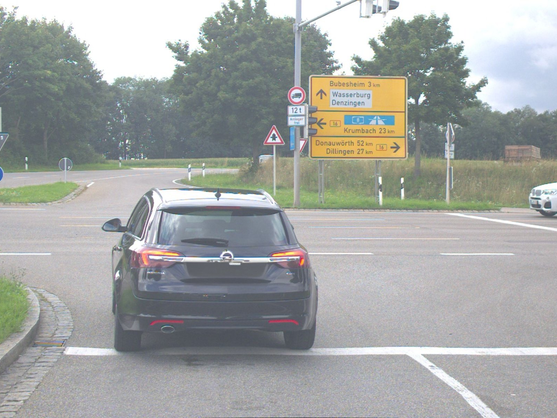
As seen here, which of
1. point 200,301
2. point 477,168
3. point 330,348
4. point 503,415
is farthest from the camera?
point 477,168

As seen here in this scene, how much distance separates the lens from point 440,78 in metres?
55.2

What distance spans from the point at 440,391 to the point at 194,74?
209 ft

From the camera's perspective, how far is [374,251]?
23.4m

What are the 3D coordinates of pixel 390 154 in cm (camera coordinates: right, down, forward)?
(381, -183, 4056)

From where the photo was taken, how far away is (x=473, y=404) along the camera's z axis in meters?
8.45

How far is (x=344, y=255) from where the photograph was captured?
22608 mm

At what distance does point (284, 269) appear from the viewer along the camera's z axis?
997 centimetres

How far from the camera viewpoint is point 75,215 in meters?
32.6

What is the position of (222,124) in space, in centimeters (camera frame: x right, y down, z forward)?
(-319, -481, 6867)

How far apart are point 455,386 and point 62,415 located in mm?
3140

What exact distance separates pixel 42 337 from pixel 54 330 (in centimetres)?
69

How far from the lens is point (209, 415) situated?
7962 millimetres

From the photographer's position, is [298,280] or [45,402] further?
[298,280]

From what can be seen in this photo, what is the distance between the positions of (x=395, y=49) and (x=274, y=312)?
48680 mm

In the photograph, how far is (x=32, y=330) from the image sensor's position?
11228mm

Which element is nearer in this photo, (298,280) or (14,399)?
(14,399)

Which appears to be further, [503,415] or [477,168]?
[477,168]

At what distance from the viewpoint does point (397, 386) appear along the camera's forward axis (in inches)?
366

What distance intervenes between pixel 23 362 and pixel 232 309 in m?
1.87

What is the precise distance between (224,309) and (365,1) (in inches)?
962

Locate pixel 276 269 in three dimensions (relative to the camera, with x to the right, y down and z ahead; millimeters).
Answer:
(-20, 502, 9962)

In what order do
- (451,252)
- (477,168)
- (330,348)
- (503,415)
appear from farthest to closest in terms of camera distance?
(477,168) → (451,252) → (330,348) → (503,415)
